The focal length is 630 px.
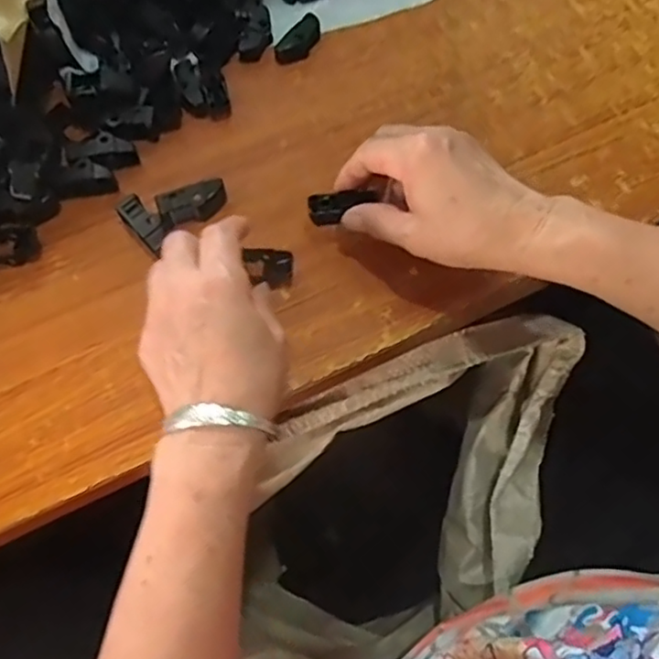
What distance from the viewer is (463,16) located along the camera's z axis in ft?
1.745

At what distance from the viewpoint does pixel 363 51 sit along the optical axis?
51.5 centimetres

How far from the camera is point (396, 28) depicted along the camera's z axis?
1.723ft

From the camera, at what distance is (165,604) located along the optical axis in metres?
0.290

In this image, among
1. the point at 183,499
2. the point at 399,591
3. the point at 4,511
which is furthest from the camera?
the point at 399,591

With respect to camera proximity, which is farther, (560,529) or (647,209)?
(560,529)

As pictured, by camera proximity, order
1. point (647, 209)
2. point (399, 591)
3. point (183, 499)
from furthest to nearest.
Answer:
point (399, 591), point (647, 209), point (183, 499)

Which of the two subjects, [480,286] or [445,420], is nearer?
[480,286]

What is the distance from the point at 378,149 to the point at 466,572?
0.381 m

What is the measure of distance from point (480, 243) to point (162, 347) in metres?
0.188

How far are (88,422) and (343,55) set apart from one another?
1.137 ft

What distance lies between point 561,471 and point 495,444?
6.0 centimetres

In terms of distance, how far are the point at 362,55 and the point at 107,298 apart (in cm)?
28.1

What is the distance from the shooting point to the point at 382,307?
43.6cm

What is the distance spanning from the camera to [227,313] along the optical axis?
1.117 feet

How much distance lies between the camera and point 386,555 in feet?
2.660

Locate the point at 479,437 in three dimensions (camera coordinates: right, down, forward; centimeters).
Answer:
(13.7, 9.9, 58.3)

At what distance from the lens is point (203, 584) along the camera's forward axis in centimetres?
29.8

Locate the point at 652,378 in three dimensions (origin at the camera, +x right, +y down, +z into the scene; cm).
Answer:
(27.9, 4.2, 55.2)

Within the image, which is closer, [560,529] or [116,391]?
[116,391]

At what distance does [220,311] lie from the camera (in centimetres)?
34.0

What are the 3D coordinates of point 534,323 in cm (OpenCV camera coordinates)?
(17.0, -0.5, 52.8)

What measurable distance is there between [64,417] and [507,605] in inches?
13.47
